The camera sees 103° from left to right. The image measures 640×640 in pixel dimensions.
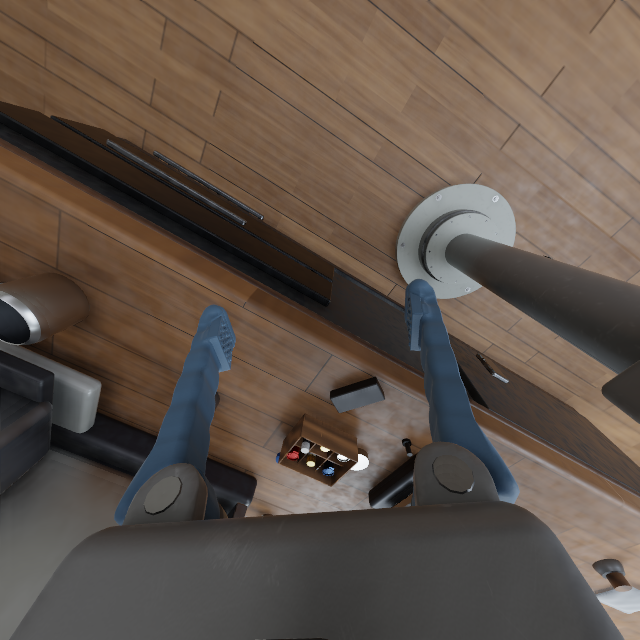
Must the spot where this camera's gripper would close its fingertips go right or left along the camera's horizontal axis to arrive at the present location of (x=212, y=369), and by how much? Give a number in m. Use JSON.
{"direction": "left", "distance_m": 0.054}

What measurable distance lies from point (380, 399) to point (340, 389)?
0.286 ft

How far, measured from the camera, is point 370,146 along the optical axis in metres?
1.095

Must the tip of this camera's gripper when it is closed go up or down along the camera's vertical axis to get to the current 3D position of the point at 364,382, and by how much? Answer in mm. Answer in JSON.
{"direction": "down", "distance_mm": 139}

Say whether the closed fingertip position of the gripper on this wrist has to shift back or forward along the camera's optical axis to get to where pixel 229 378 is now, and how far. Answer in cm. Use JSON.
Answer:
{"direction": "forward", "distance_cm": 39.6}

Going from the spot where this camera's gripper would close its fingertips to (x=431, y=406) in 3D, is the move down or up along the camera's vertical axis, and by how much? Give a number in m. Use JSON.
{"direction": "down", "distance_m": 0.038}

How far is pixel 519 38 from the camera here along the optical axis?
2.996ft

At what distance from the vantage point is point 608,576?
76.8cm

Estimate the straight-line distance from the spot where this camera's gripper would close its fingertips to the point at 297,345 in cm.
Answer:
34.8

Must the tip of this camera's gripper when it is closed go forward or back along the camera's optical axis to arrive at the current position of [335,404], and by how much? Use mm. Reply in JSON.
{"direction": "forward", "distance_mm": 372}

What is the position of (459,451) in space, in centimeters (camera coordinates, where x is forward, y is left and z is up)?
(6.7, -3.7, -3.5)

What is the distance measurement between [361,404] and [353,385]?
4.5cm

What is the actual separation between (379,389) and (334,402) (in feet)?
0.336

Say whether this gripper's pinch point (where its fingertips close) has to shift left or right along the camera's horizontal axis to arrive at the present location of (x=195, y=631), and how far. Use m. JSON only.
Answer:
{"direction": "left", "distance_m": 0.017}

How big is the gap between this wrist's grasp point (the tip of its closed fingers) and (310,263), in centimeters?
90.8

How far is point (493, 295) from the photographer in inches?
52.98

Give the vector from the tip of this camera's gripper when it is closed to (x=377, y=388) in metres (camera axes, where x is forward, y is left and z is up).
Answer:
(0.343, -0.122, -0.148)

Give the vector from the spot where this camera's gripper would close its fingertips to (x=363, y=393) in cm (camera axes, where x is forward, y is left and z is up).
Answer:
(35.2, -9.5, -16.1)

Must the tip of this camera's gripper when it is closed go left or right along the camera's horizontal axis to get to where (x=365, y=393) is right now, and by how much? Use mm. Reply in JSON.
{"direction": "right", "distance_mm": 99}

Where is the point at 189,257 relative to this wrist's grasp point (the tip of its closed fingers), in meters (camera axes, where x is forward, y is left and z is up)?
(0.315, 0.254, 0.118)
